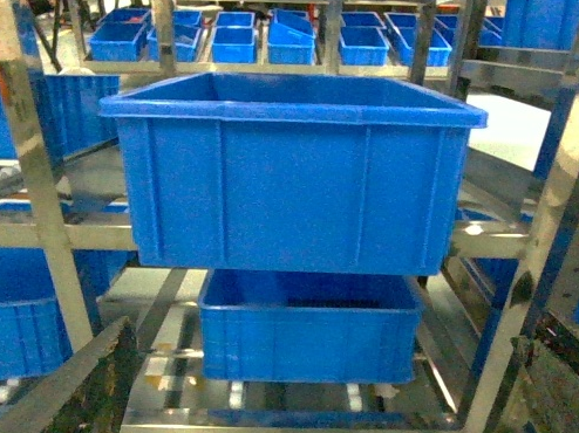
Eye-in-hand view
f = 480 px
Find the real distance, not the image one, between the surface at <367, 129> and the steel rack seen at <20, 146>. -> 41.0 cm
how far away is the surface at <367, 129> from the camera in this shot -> 42.6 cm
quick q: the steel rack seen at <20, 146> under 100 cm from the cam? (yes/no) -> yes
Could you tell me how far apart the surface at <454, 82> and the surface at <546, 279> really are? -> 56.7 cm
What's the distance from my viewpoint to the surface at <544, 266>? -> 73.6 cm
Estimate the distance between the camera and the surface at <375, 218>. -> 46.4 cm
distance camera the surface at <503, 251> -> 65.2 cm
